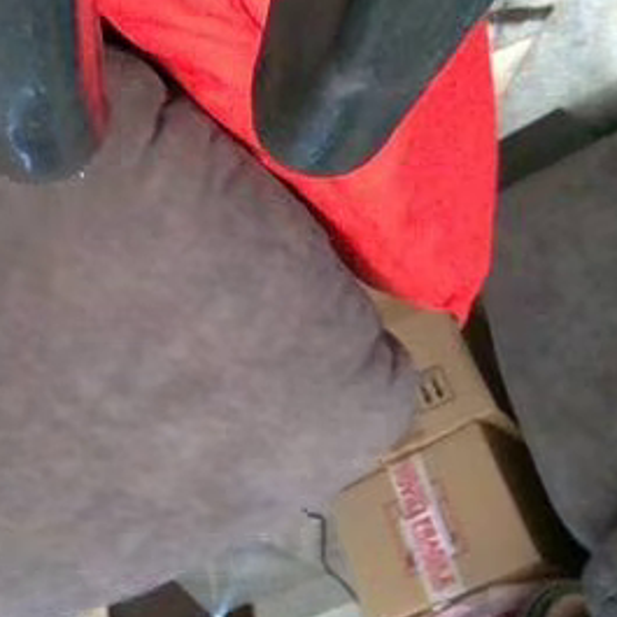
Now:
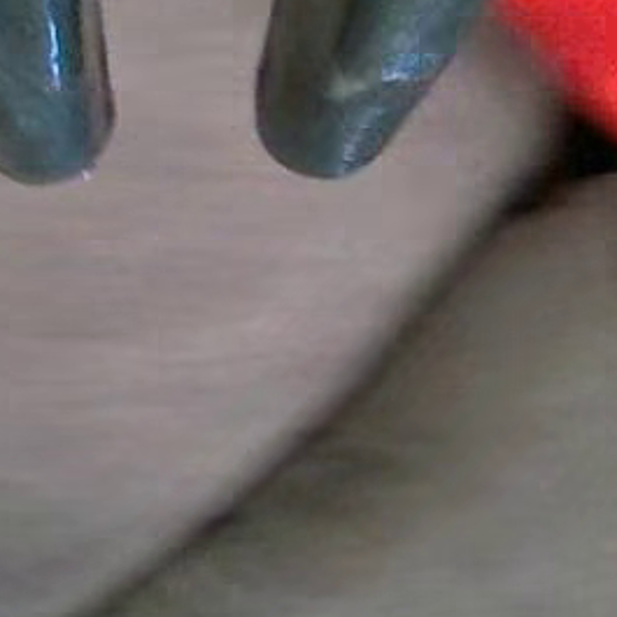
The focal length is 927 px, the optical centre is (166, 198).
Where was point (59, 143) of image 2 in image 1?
on the gripper
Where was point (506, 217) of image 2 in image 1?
hidden
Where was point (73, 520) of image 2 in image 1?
out of view
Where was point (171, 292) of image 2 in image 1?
out of view
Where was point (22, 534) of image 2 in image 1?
out of view
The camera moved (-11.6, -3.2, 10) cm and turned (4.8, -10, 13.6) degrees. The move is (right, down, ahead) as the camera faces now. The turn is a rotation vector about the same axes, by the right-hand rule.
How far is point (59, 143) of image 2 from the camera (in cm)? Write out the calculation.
In image 1: it moves with the camera, so can't triangulate
Estimated depth ≈ 8.4 cm
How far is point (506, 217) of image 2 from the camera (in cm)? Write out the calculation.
In image 1: hidden, so can't triangulate
Estimated depth ≈ 33.0 cm
